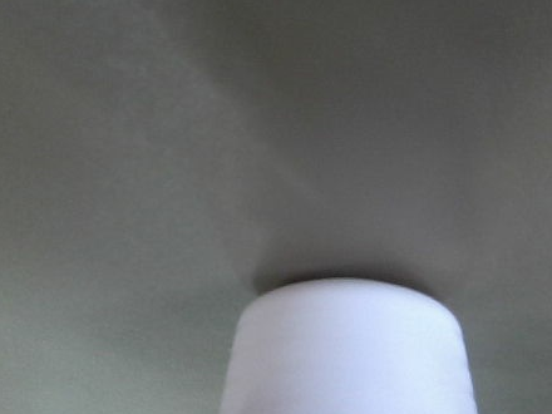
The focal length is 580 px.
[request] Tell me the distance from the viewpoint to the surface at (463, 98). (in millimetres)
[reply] Approximately 85 millimeters.
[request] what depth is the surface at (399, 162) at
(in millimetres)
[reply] Approximately 100 millimeters.
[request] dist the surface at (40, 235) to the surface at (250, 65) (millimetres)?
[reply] Approximately 80 millimeters.
